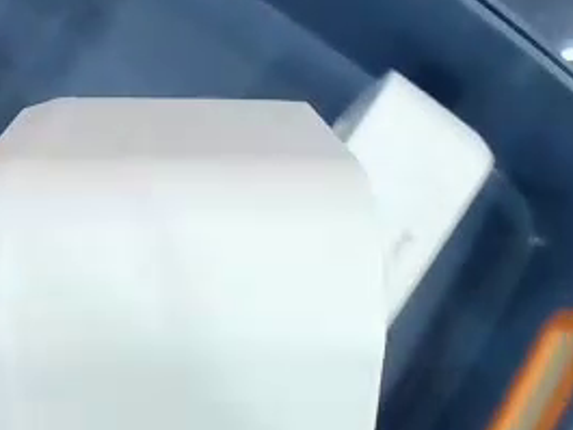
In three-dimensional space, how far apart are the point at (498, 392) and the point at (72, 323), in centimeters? My estimate is 26.7 cm.
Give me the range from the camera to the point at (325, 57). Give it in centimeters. Somewhere near 34.5 cm.
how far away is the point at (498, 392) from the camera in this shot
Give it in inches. Approximately 12.4 in.
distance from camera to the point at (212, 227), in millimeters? Close to 81 mm.
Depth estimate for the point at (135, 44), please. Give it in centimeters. It's roughly 32.5 cm from the lens.
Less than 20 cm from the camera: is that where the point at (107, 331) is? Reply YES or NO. YES.
